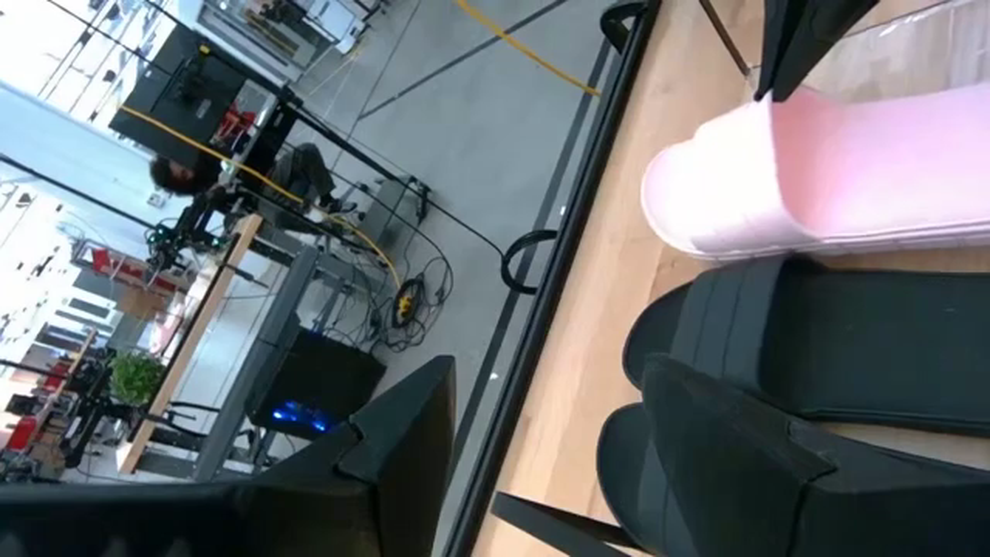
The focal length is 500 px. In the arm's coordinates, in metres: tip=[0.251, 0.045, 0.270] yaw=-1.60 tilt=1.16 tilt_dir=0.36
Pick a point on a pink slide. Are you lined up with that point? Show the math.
Pink slide: pixel (809, 172)
Going straight down, the gripper lands at: (858, 551)
Error right in the image ≈ 0.069 m, ignoring height (the point only appears left of the landing spot because of the viewpoint)
Error up in the image ≈ 0.203 m
Image right, in the arm's axes = (cos(yaw), sin(yaw)) = (cos(-1.60), sin(-1.60)) = (-0.029, -1.000)
Image up, in the arm's axes = (-sin(yaw), cos(yaw)) = (1.000, -0.029)
Move = error right * image right + error up * image up = 0.069 * (-0.029, -1.000) + 0.203 * (1.000, -0.029) = (0.201, -0.075) m
Goal = tip + move = (0.251, 0.045) + (0.201, -0.075) = (0.452, -0.030) m
Length of the move = sqrt(0.201^2 + (-0.075)^2) = 0.215 m
Lined up (within 0.02 m)? 0.215 >= 0.02, so no
